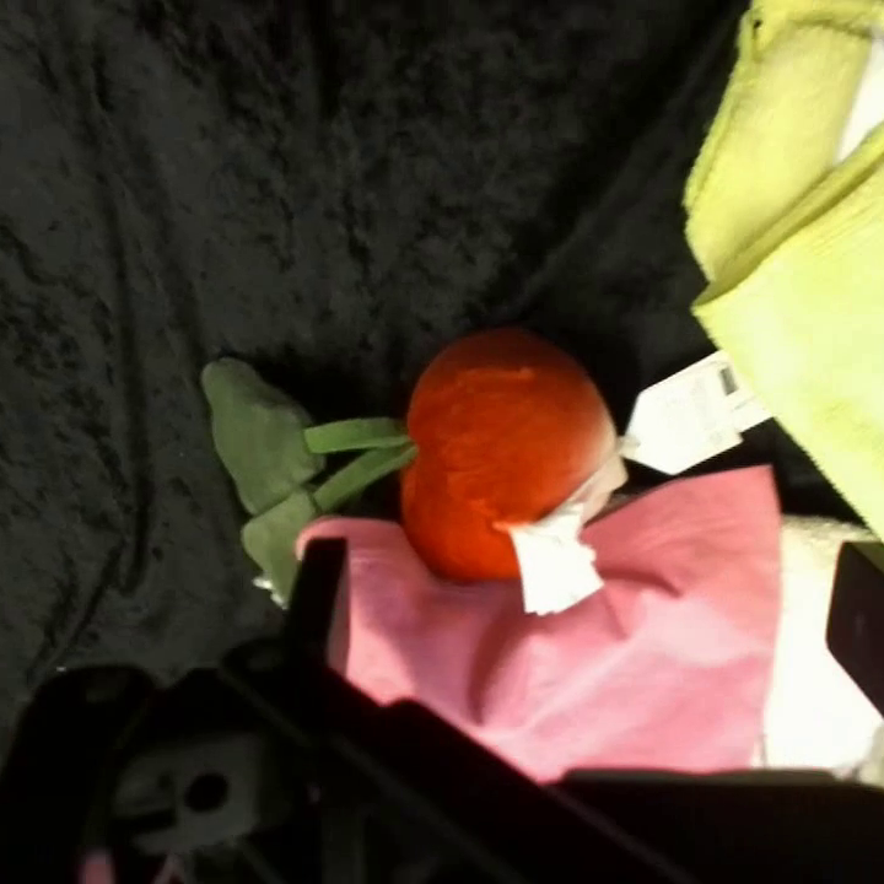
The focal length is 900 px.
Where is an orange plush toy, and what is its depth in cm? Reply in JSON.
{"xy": [510, 415], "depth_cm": 26.6}
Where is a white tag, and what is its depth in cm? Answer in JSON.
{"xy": [695, 413], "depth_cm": 30.1}
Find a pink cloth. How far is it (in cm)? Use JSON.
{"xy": [619, 683], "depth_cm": 29.3}
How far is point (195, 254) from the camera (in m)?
0.346
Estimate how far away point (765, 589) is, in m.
0.288
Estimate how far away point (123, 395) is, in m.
0.390
